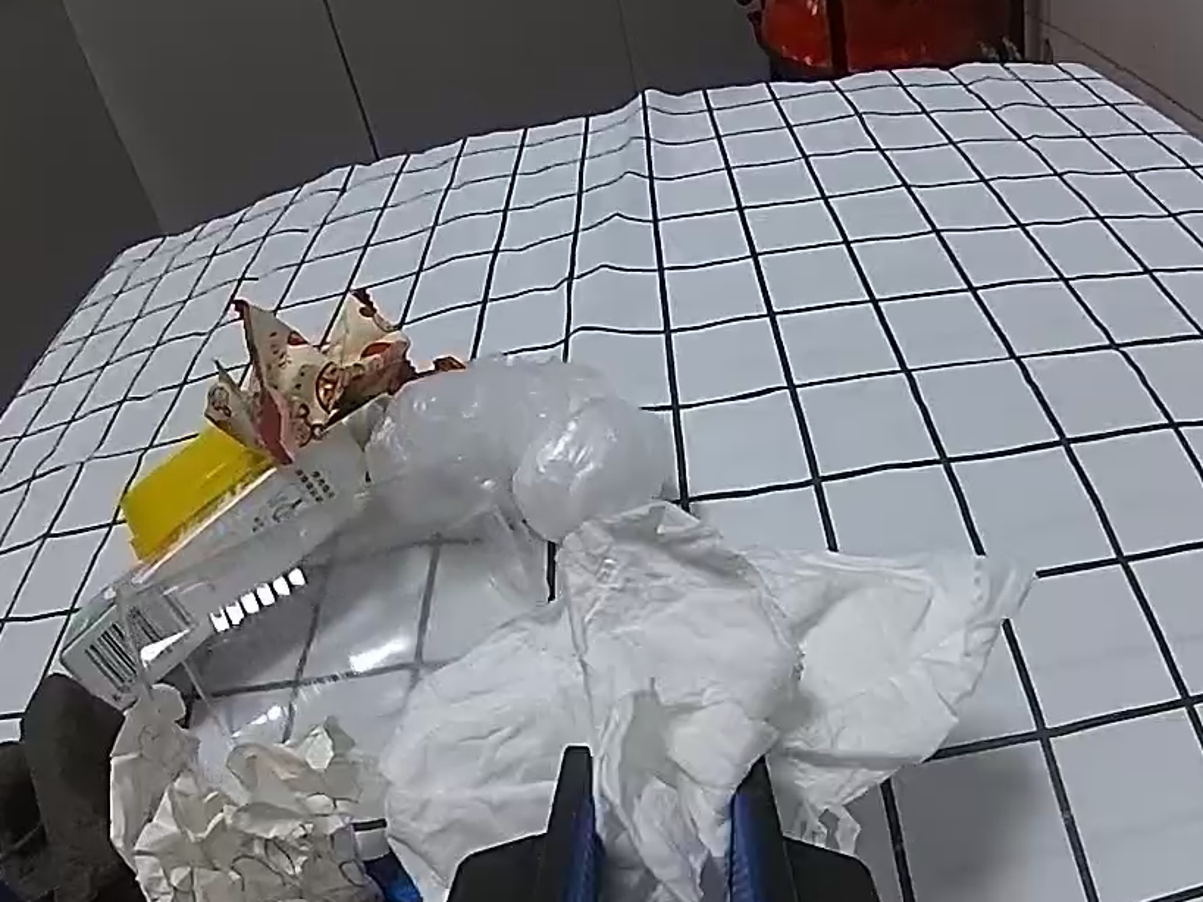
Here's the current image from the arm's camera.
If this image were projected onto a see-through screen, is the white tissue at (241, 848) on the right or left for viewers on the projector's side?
Left.
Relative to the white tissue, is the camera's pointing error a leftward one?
No.
